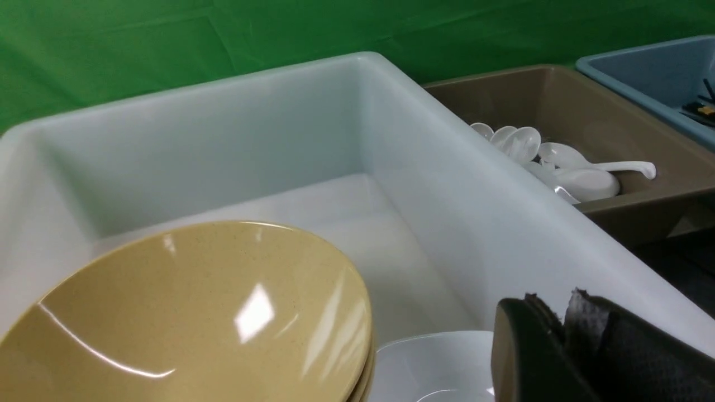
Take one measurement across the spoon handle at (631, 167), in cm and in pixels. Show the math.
Real span ~ 5.5 cm
Endpoints: (606, 162), (656, 172)
Apparent span = sqrt((656 - 606)**2 + (172 - 162)**2) = 51 px
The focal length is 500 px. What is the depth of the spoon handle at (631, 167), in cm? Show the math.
Distance = focal length * real span / apparent span = 500 * 5.5 / 51 = 53.9 cm
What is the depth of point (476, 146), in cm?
38.0
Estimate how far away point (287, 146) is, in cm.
60.1
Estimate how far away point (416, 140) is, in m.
0.471
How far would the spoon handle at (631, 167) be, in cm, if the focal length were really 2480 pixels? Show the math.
Distance = focal length * real span / apparent span = 2480 * 5.5 / 51 = 267.5 cm
